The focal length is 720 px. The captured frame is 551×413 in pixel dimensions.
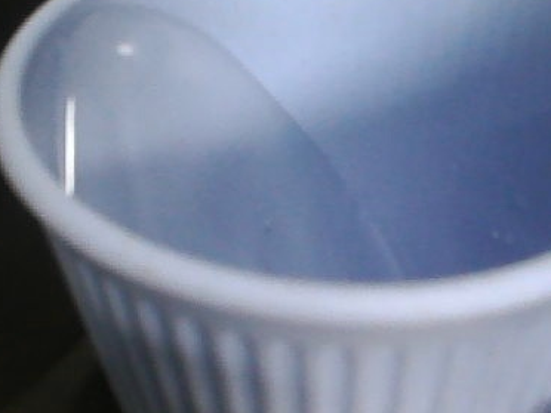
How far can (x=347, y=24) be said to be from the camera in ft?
0.447

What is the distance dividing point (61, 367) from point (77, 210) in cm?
3.6

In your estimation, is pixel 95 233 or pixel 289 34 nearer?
pixel 95 233

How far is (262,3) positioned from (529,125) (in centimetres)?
5.2

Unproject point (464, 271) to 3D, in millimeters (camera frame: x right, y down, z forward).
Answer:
(36, 13, 138)

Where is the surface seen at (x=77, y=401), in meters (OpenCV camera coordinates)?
(-0.025, 0.024, 0.095)

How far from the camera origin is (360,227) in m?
0.150

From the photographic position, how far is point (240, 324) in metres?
0.069

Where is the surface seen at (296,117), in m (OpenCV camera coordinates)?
(0.004, -0.018, 0.143)

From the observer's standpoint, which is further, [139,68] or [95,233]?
[139,68]

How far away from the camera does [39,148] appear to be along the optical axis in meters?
0.087

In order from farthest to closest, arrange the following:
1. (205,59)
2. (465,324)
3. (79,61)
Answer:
(205,59)
(79,61)
(465,324)

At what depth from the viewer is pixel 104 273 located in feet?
0.245

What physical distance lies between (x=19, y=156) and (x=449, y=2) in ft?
0.264

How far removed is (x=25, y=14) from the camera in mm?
217

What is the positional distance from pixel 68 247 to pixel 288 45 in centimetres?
7.4

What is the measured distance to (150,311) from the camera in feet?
0.243

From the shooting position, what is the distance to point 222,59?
0.131m

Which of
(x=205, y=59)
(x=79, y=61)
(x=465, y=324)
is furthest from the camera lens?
(x=205, y=59)

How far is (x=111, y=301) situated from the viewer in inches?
3.09

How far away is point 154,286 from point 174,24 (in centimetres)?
6.5

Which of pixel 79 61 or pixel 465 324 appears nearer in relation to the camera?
pixel 465 324

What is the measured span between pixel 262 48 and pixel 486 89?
1.66 inches
